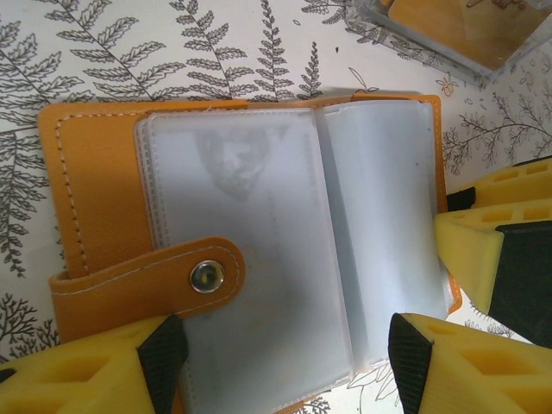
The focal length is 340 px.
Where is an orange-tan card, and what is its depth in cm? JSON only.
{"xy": [466, 26], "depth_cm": 15.5}
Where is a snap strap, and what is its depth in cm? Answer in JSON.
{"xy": [147, 285], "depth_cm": 8.5}
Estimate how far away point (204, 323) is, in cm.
9.4
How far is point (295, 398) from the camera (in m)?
0.107
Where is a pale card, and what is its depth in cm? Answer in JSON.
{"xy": [237, 168], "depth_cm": 10.2}
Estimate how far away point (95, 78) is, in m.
0.093
